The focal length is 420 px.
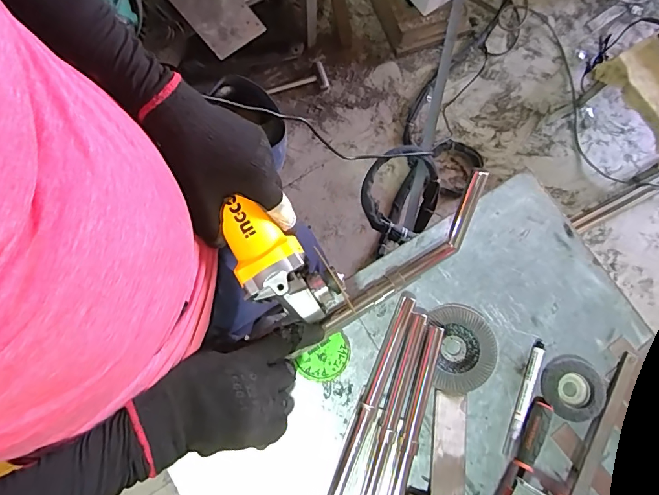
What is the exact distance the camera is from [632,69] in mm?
1288

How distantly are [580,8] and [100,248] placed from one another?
1.988 metres

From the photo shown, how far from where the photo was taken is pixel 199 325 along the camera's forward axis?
432 mm

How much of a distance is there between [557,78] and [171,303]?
169.4 centimetres

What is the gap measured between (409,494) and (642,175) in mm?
1469

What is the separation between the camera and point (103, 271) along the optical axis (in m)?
0.268

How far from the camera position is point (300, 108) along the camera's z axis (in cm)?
150.0

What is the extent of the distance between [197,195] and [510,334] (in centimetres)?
38.6

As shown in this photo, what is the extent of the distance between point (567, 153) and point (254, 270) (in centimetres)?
146.2

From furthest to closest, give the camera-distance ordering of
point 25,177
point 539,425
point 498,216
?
point 498,216
point 539,425
point 25,177

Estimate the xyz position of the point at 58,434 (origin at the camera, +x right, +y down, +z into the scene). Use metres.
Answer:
(-0.216, 0.149, 0.331)

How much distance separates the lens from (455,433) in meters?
0.461

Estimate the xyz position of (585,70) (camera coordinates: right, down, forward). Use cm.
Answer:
(93.6, -64.5, 152.1)

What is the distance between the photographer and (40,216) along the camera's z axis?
0.231m

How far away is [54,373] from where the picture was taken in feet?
0.884

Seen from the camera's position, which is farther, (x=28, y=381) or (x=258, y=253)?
(x=258, y=253)

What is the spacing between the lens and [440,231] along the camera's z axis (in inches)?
20.16

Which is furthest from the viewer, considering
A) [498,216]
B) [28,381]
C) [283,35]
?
[283,35]

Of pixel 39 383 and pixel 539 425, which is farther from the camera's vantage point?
pixel 539 425

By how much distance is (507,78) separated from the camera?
61.12 inches

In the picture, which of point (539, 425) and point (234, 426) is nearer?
point (234, 426)

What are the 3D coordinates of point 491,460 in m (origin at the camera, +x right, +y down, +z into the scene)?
(0.181, 0.238, 0.466)

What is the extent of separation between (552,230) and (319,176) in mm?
1021
